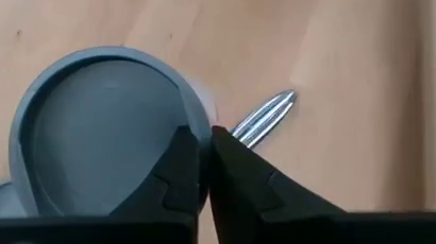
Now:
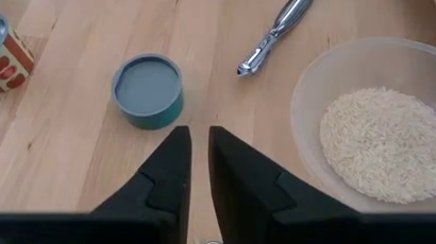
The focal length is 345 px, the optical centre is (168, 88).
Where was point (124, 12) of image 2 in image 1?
[35, 68]
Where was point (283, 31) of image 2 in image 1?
hidden
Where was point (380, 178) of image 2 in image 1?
out of view
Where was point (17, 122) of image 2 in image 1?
out of view
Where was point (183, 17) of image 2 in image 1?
hidden
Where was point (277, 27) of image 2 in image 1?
hidden
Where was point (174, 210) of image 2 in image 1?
on the gripper
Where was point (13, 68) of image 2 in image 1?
out of view
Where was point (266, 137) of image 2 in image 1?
out of view
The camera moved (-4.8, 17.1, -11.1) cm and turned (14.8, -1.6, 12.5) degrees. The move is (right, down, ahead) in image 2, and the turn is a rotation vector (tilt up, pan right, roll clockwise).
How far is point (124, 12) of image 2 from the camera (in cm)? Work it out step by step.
Match in image 1: (35, 68)
Lens distortion: small
With the camera's turn undone = (35, 68) rotated by (-14.8, 1.6, -12.5) degrees = (51, 186)
Parallax in y = 186 - 12 = 174 px
Pixels from centre = 186 - 88 = 98 px
Depth = (focal length · move down - pixels from centre · move ahead) / parallax = (345 · 17.1 - 98 · (-11.1)) / 174 = (5899.5 - (-1087.8)) / 174 = 6987.3 / 174 = 40.2 cm
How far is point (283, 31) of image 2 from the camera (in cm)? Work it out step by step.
Match in image 1: hidden, so can't triangulate
Estimated depth ≈ 35.5 cm
